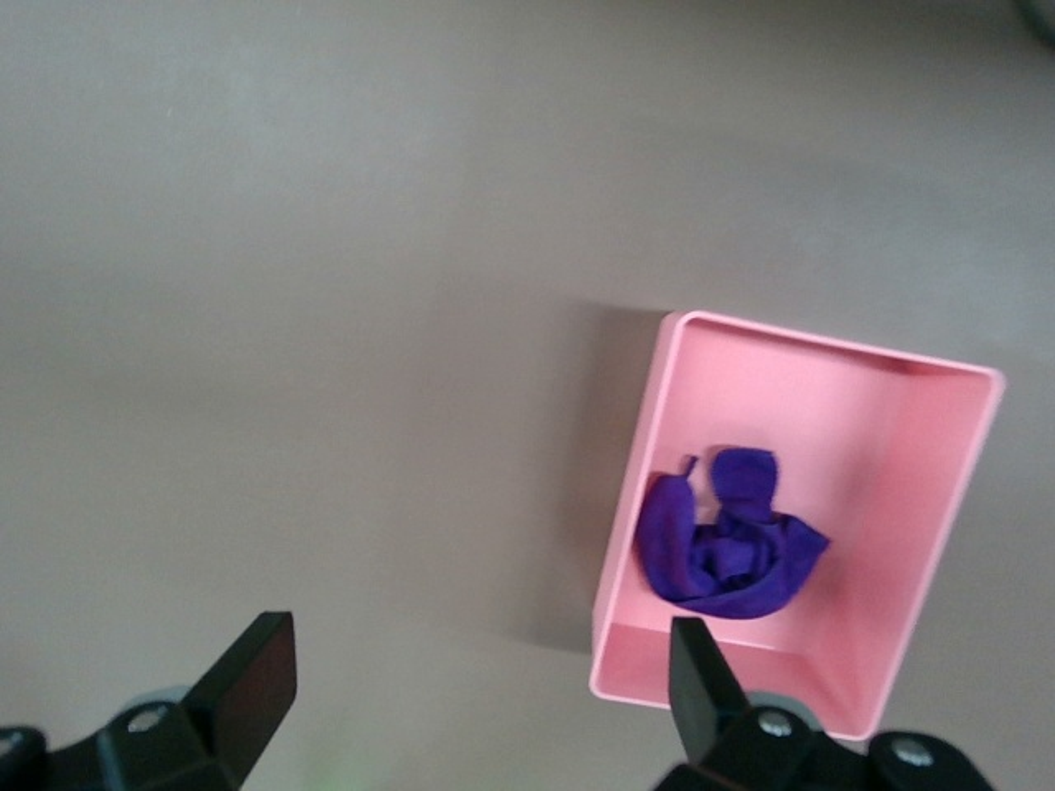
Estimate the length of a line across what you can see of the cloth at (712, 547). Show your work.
Actual span ≈ 12.4 cm
Edge pixels: (653, 586), (771, 509)
Apparent span = √((771 - 653)² + (586 - 509)²) = 141 px
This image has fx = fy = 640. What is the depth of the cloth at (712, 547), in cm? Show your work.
Depth = focal length · actual span / apparent span = 640 · 12.4 / 141 = 56.3 cm
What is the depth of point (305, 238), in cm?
53.8
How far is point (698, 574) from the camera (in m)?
0.56
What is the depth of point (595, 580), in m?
0.61
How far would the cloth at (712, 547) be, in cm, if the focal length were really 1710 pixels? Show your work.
Depth = focal length · actual span / apparent span = 1710 · 12.4 / 141 = 150.4 cm
